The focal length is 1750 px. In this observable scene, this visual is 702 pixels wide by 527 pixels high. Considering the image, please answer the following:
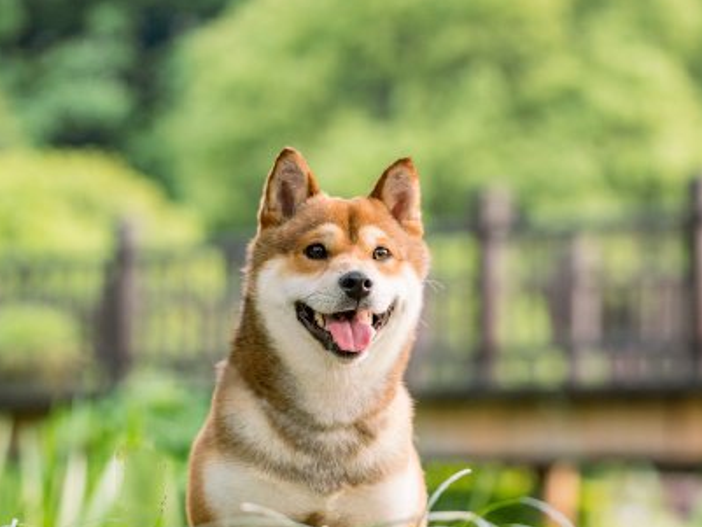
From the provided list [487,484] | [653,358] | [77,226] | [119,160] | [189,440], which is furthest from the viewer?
[119,160]

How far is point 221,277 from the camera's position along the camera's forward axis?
48.1 feet

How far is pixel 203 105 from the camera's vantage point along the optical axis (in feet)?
93.9

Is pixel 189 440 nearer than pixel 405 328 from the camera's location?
No

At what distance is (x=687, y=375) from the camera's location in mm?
11176

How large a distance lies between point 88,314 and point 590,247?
15.8 feet

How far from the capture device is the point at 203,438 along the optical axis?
3059mm

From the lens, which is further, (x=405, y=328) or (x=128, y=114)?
(x=128, y=114)

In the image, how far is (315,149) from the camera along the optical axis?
88.2ft

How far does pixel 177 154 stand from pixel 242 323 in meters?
27.0

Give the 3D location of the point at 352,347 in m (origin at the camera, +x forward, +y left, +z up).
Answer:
(2.87, 0.00, -0.14)

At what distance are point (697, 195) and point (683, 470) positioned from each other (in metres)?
2.04

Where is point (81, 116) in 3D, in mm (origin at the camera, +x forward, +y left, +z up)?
(30698, 4681, 2556)

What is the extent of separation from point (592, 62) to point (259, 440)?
77.8ft

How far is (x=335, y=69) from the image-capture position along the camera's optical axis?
27373 mm

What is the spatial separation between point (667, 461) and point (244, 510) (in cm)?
826

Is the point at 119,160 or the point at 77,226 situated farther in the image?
the point at 119,160

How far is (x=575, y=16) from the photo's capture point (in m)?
27.2

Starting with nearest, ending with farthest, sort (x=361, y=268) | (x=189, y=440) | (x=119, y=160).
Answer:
(x=361, y=268) → (x=189, y=440) → (x=119, y=160)

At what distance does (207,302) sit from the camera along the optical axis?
571 inches

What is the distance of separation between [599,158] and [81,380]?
1240cm

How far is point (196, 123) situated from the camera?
2864 centimetres

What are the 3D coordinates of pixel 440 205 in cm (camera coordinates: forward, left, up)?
(2577, -131, 85)
